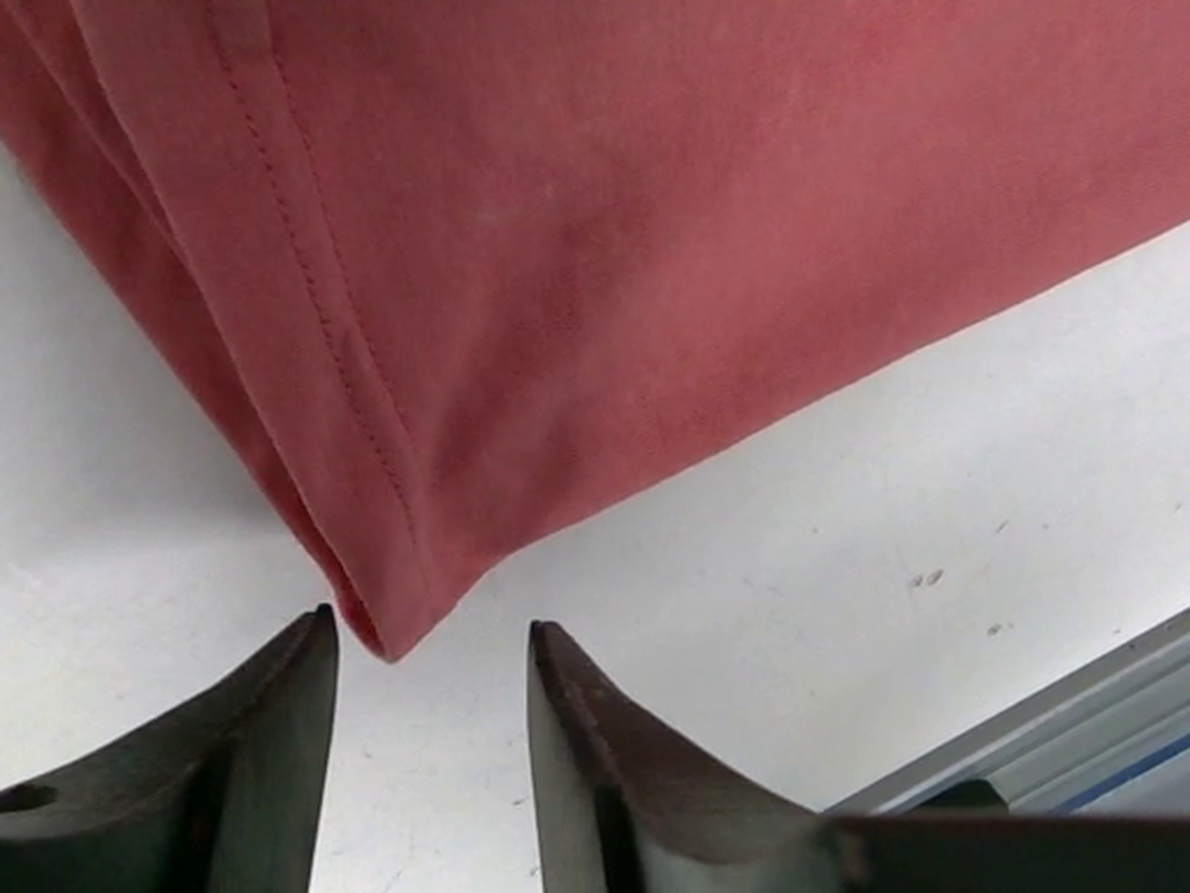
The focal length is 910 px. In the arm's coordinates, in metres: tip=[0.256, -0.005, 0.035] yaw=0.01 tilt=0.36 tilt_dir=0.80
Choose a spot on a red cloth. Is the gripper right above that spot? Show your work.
Red cloth: at (488, 244)
Spot straight below the gripper: (410, 570)
Gap right in the image ≈ 0.016 m
Gap up in the image ≈ 0.057 m
Image right, in the arm's axes = (cos(yaw), sin(yaw)) = (cos(0.01), sin(0.01)) = (1.000, 0.010)
Image up, in the arm's axes = (-sin(yaw), cos(yaw)) = (-0.010, 1.000)
Move = gap right × image right + gap up × image up = 0.016 × (1.000, 0.010) + 0.057 × (-0.010, 1.000) = (0.015, 0.057) m
Goal = tip + move = (0.256, -0.005) + (0.015, 0.057) = (0.271, 0.052) m
Distance to move = √(0.015² + 0.057²) = 0.059 m
Lined up (within 0.02 m)? 0.059 ≥ 0.02, so no
